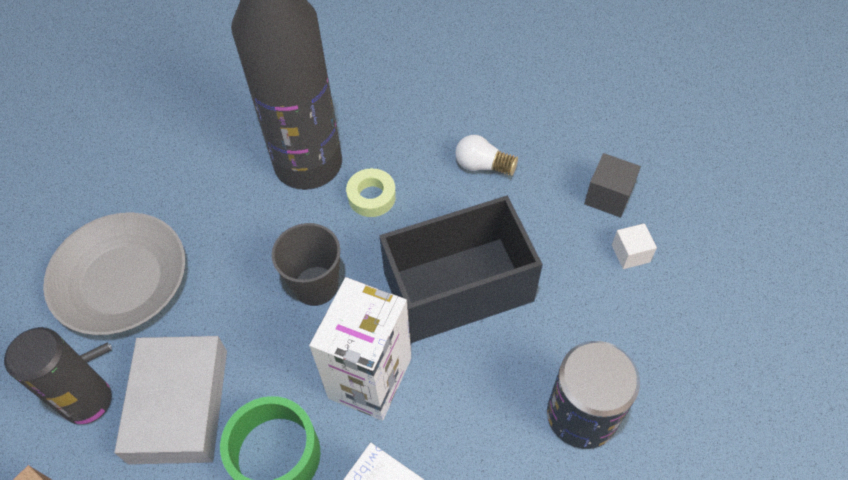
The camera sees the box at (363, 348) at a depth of 0.703 m.
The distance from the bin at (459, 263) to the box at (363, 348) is 0.235 m.
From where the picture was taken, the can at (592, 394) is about 0.710 m away.
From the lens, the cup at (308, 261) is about 0.896 m away.
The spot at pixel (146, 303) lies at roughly 0.883 m from the camera.
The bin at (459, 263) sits 0.906 m from the camera.
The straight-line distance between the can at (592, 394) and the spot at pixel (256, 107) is 0.470 m.
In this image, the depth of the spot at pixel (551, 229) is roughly 0.932 m.
